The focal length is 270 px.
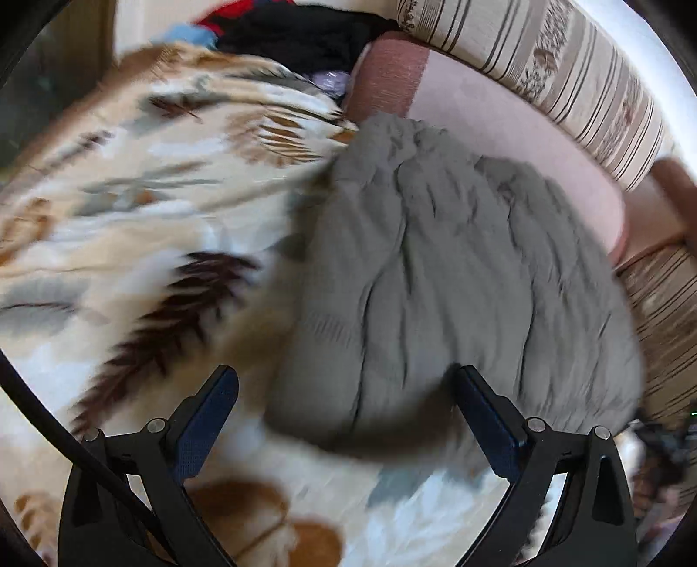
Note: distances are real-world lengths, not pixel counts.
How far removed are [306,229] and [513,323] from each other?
0.615 feet

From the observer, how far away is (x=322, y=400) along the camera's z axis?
0.096 metres

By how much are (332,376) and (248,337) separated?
0.097 m

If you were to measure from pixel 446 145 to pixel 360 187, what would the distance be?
13.8cm

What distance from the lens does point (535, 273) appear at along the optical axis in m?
0.155

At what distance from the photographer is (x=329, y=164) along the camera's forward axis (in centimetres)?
28.9

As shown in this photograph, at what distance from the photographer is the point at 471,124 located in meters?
0.349

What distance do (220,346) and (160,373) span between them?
0.159 feet

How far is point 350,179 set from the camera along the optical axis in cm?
15.9

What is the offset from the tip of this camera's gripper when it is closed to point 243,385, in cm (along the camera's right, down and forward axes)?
(-6.8, 2.7, 2.9)

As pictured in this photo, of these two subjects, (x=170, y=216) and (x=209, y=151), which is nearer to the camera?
(x=170, y=216)

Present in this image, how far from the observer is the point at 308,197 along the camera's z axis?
260mm

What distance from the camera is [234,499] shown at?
11.9cm

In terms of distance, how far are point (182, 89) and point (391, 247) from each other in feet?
1.364

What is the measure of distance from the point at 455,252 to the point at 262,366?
140 mm

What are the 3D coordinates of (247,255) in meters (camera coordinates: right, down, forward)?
(-0.078, -0.028, 0.200)

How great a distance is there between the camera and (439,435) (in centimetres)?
10.3

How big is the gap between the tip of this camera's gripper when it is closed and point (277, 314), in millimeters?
79

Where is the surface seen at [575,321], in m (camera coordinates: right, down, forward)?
(0.167, 0.022, 0.142)

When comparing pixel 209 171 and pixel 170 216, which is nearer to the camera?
pixel 170 216

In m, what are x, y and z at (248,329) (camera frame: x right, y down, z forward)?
(-0.068, 0.026, 0.176)

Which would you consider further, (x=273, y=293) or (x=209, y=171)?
(x=209, y=171)

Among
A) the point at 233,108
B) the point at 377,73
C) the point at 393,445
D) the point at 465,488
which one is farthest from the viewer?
the point at 377,73

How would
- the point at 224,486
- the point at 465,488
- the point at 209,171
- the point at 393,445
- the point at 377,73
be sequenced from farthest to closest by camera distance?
the point at 377,73 > the point at 209,171 > the point at 465,488 > the point at 224,486 > the point at 393,445

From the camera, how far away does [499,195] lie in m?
0.197

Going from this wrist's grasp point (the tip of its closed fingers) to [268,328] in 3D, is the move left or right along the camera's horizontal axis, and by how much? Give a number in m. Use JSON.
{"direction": "left", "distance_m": 0.055}

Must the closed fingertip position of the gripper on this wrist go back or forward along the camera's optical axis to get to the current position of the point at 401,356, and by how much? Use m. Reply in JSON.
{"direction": "back", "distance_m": 0.025}
